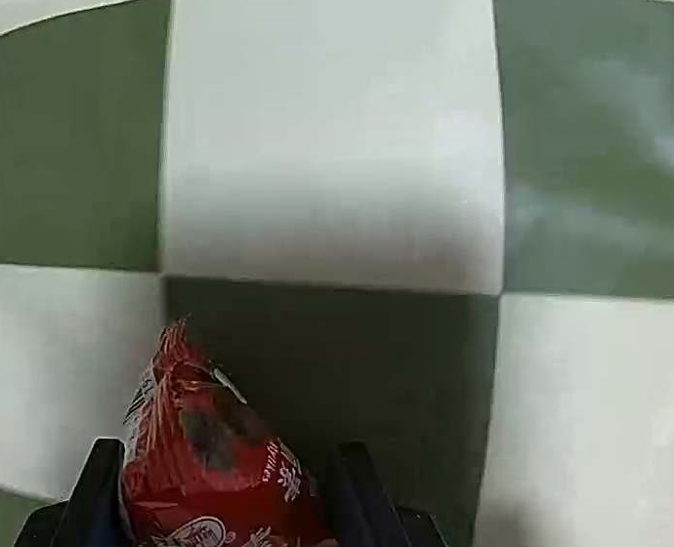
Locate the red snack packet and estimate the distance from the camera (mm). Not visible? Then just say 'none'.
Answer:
(217, 489), 101 millimetres
